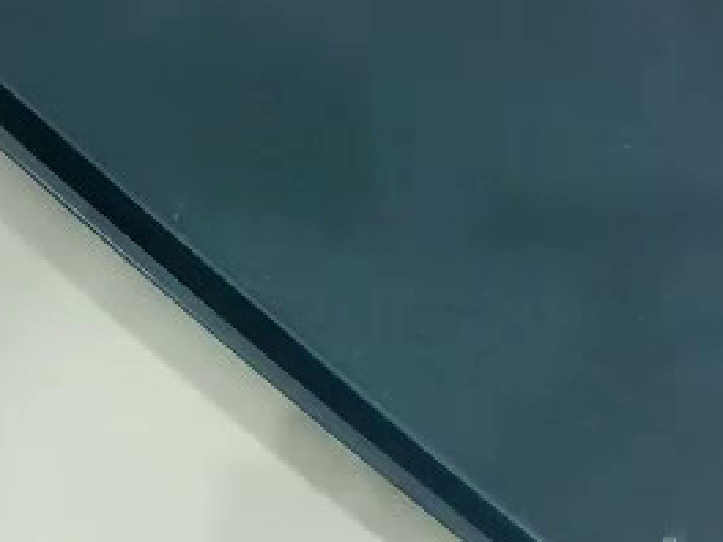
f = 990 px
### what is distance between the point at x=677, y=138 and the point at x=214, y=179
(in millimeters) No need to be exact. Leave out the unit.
142

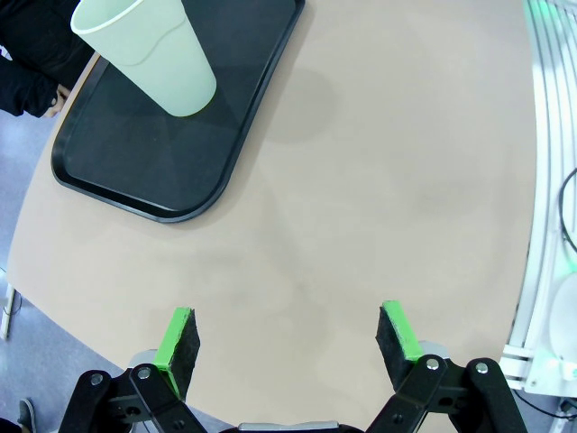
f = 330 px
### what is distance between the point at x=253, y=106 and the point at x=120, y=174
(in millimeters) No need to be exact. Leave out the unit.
165

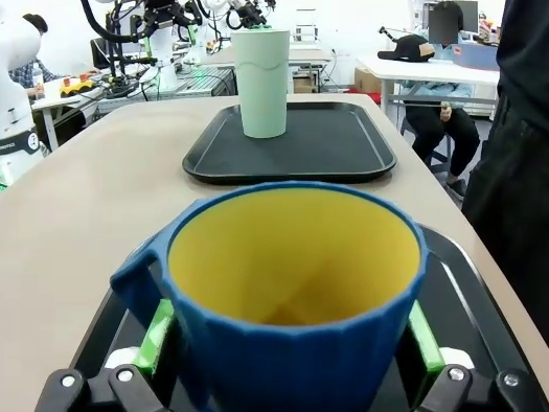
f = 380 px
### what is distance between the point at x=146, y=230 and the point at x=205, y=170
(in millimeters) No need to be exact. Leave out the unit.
134

